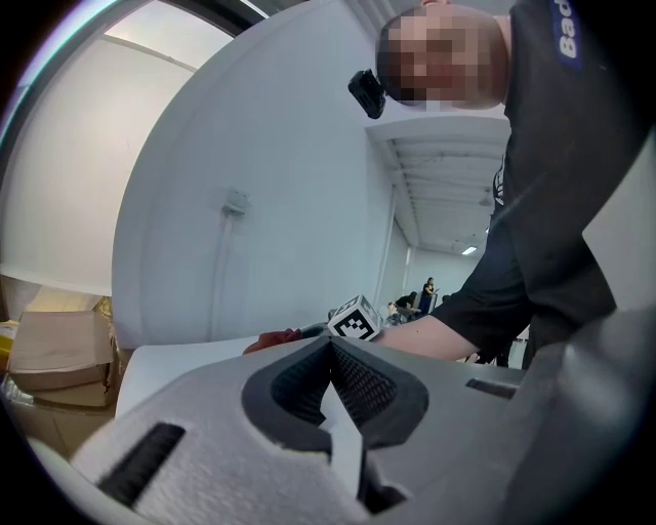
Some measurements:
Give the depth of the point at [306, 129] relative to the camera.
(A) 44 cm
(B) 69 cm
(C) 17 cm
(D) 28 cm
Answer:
(B) 69 cm
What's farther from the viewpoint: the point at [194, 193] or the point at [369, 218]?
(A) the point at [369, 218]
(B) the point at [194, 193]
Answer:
(A) the point at [369, 218]
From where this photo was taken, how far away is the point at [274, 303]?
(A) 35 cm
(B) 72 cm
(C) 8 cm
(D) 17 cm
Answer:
(B) 72 cm
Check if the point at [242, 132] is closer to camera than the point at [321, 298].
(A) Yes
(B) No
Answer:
(A) Yes
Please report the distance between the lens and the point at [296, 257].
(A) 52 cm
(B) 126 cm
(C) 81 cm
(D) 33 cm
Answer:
(C) 81 cm
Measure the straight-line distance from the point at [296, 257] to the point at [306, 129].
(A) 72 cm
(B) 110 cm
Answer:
(A) 72 cm
